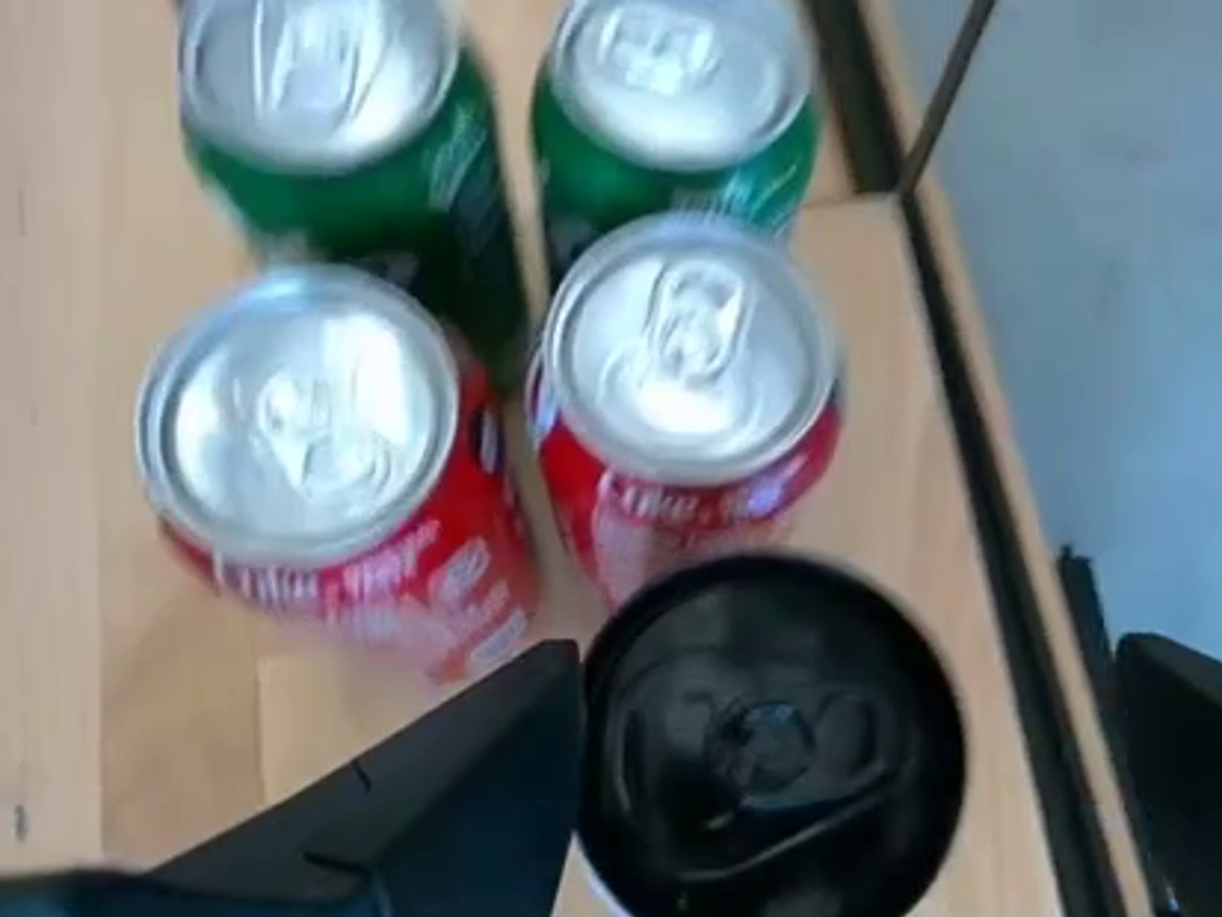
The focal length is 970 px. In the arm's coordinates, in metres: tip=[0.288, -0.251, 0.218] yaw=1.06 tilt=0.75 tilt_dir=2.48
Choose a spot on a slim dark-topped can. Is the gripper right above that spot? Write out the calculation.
Slim dark-topped can: at (764, 752)
Going straight down, the gripper lands at: (810, 721)
Offset right in the picture ≈ -0.006 m
Offset up in the picture ≈ -0.004 m
Picture right, in the arm's axes = (cos(yaw), sin(yaw)) = (cos(1.06), sin(1.06)) = (0.489, 0.872)
Picture up, in the arm's axes = (-sin(yaw), cos(yaw)) = (-0.872, 0.489)
Move = offset right × picture right + offset up × picture up = -0.006 × (0.489, 0.872) + (-0.004) × (-0.872, 0.489) = (0.001, -0.007) m
Goal = tip + move = (0.288, -0.251) + (0.001, -0.007) = (0.289, -0.258) m
Distance to move = √(0.001² + (-0.007)²) = 0.007 m
Lined up (within 0.02 m)? 0.007 < 0.02, so yes
